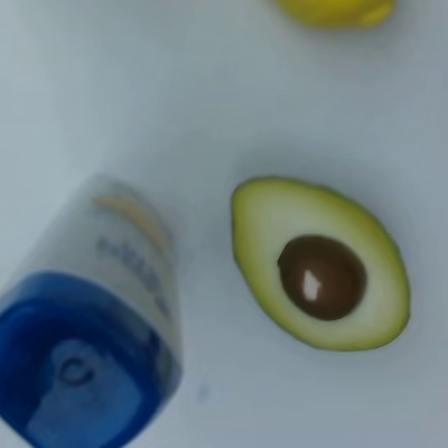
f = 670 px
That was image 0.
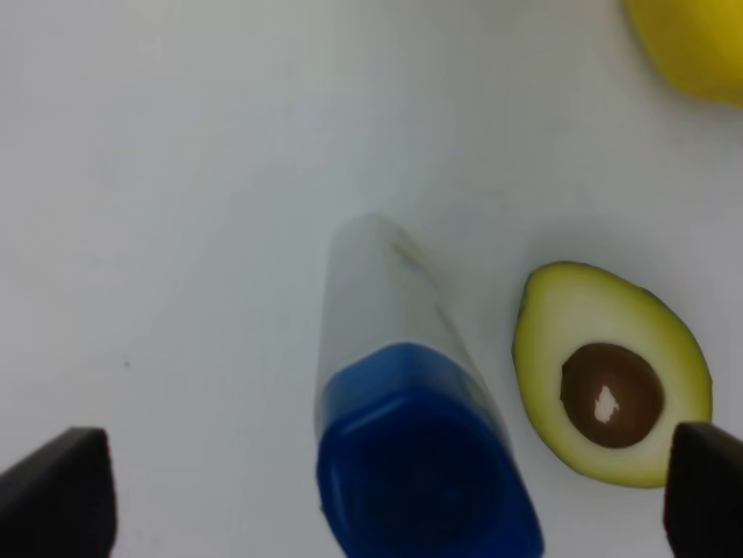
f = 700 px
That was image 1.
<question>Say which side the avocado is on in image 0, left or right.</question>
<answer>right</answer>
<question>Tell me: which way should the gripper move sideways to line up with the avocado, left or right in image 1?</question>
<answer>right</answer>
